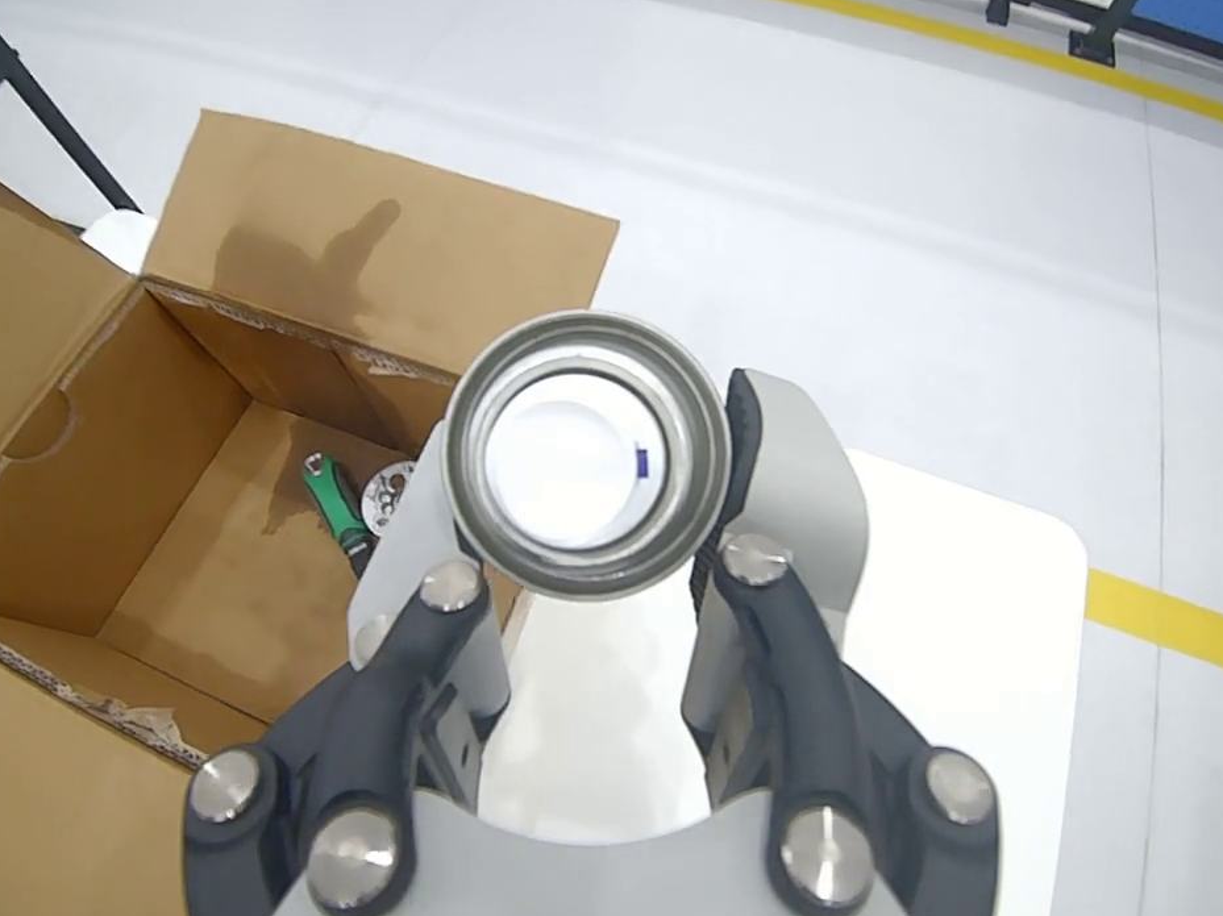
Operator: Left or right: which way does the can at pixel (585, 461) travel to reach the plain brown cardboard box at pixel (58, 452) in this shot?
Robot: left
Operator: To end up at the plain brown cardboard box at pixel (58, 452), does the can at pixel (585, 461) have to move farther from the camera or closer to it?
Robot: farther
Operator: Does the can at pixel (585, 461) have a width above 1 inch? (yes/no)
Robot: yes
